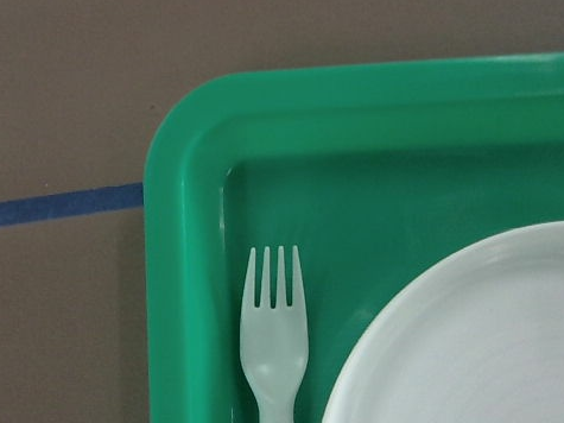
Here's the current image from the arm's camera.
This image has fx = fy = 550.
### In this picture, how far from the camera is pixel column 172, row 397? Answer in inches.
7.1 inches

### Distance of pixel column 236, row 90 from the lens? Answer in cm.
18.7 centimeters

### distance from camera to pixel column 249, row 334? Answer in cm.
20.4 centimeters

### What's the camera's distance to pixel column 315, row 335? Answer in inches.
8.3 inches

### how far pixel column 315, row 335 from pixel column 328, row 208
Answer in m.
0.049 meters

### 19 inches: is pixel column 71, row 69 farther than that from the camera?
No

